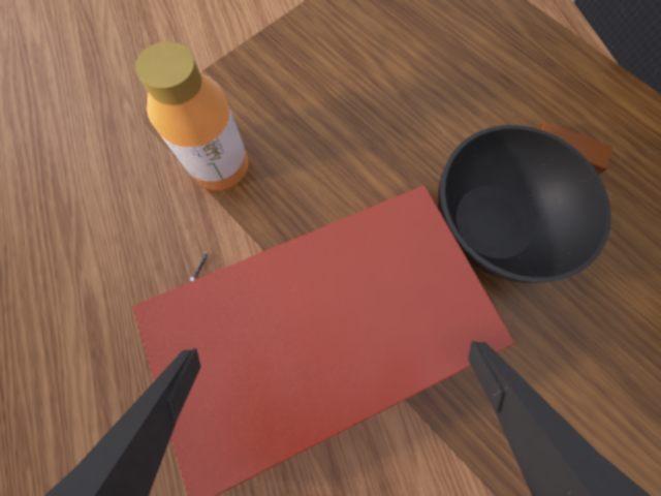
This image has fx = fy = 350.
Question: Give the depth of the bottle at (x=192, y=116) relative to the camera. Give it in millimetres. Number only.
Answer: 196

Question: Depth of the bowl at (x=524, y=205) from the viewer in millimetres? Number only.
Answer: 269

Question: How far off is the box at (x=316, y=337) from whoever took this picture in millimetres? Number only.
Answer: 197

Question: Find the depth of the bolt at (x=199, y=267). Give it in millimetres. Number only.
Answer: 249

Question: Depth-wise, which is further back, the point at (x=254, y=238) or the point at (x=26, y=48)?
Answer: point at (x=26, y=48)

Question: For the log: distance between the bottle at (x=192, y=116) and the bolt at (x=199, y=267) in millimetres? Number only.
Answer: 104

